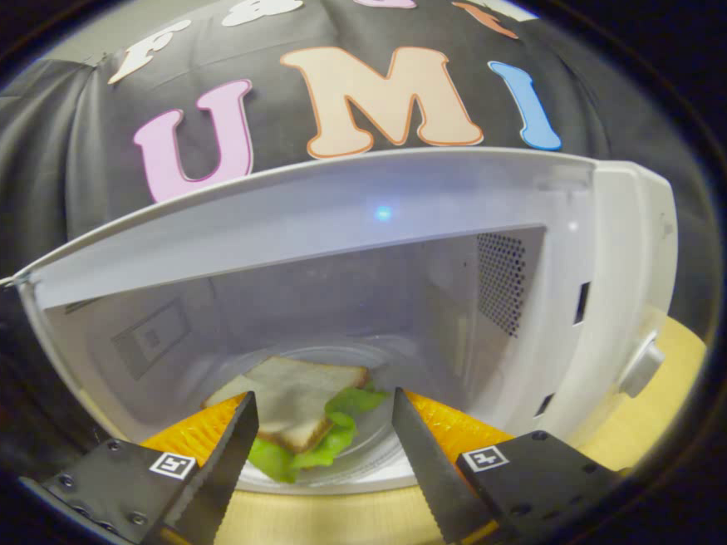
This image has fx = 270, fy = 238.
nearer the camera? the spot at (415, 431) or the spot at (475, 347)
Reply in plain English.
In the depth comparison of the spot at (415, 431) and the spot at (475, 347), the closer one is the spot at (415, 431).
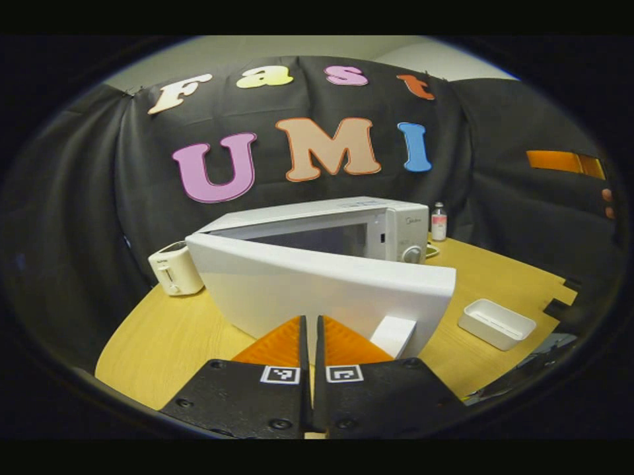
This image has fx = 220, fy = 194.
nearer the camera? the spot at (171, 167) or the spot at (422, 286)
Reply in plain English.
In the depth comparison of the spot at (171, 167) and the spot at (422, 286), the closer one is the spot at (422, 286).
